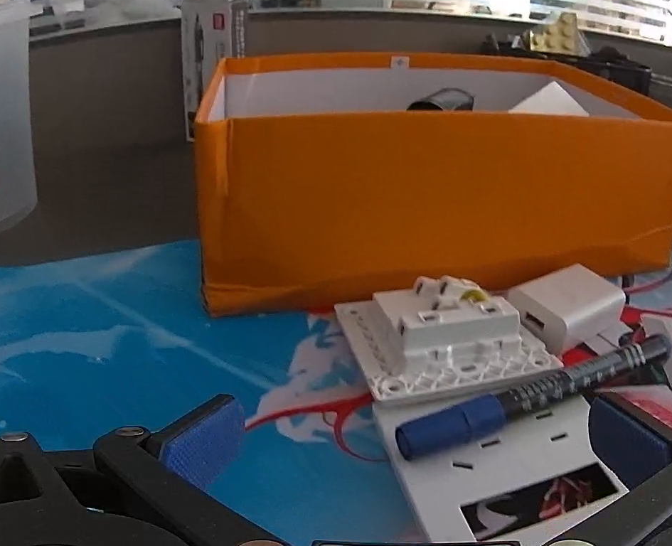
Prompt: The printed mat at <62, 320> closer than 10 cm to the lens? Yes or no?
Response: no

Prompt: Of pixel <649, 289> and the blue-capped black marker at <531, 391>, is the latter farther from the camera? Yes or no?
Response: no

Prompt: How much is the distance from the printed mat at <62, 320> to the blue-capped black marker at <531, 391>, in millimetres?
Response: roughly 242 mm

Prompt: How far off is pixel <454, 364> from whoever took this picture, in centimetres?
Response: roughly 21.3 cm

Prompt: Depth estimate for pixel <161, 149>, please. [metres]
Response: roughly 0.517 m

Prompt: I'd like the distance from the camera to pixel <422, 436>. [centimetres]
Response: roughly 17.8 cm

